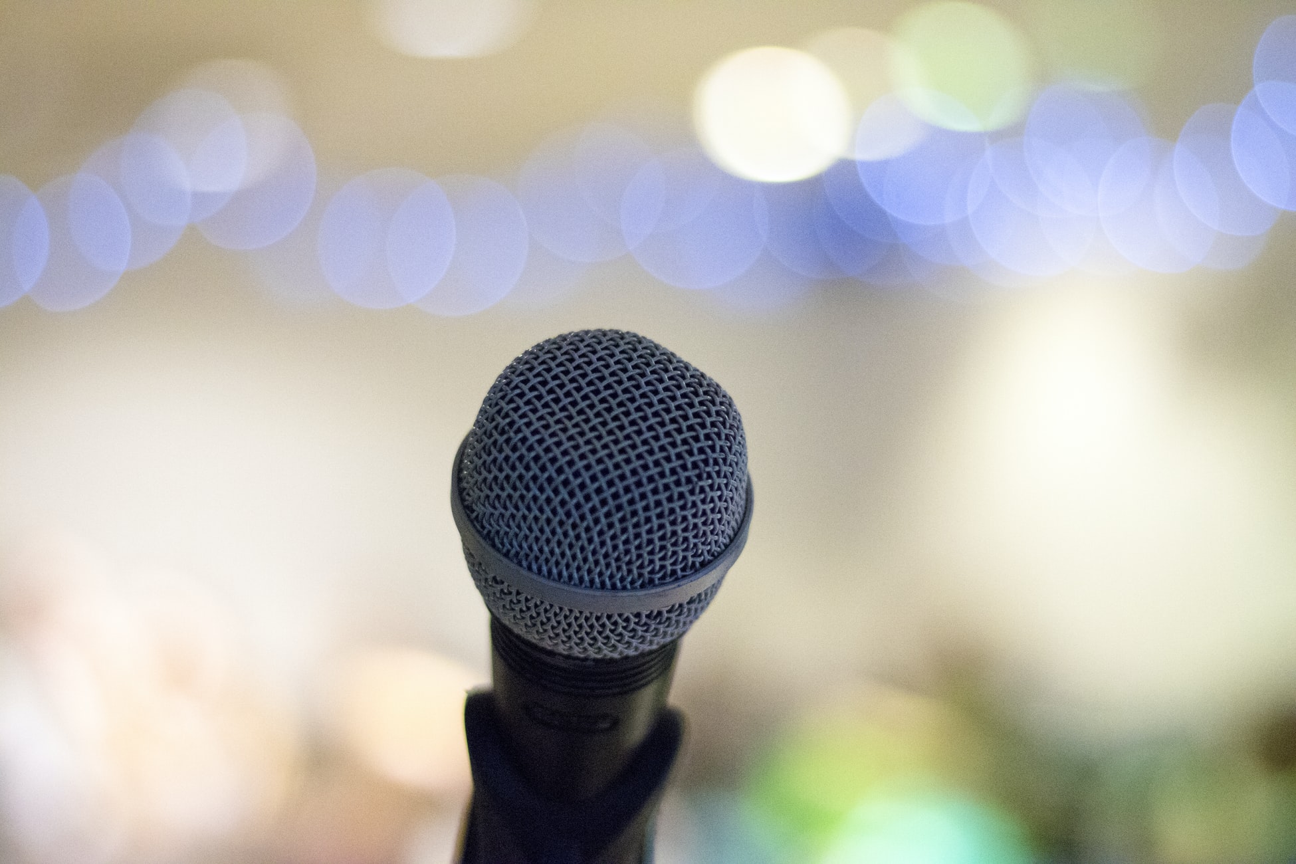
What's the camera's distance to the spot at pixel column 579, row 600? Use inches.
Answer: roughly 7.2in
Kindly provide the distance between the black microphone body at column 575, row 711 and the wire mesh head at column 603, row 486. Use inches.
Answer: roughly 1.9in
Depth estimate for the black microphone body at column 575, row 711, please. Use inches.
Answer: roughly 8.1in
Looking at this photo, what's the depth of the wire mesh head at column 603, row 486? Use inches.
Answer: roughly 7.2in
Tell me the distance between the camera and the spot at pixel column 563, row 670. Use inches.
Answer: roughly 7.9in
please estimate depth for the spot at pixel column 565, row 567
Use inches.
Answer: roughly 7.2in
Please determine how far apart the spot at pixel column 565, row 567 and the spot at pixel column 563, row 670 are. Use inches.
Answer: roughly 1.0in
